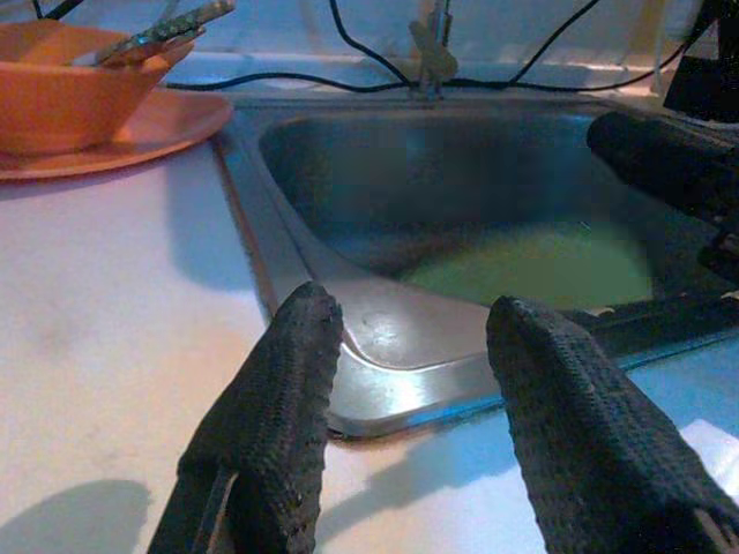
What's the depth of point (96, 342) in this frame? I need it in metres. 0.158 metres
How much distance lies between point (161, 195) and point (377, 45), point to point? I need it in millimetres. 367 millimetres
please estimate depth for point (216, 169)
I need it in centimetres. 31.1 centimetres
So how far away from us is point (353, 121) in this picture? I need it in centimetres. 47.4 centimetres
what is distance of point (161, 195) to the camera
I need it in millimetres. 268 millimetres
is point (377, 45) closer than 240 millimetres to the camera No
